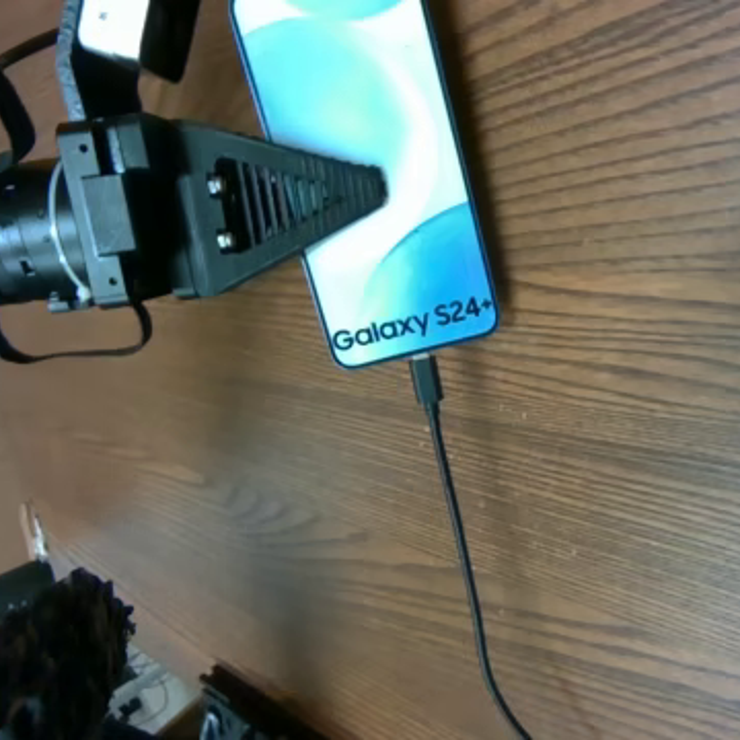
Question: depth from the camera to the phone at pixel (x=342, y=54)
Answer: 27.1 cm

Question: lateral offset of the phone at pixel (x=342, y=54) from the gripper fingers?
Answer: 4.8 cm to the left

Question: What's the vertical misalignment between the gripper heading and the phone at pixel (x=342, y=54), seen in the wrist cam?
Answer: 7.5 cm up

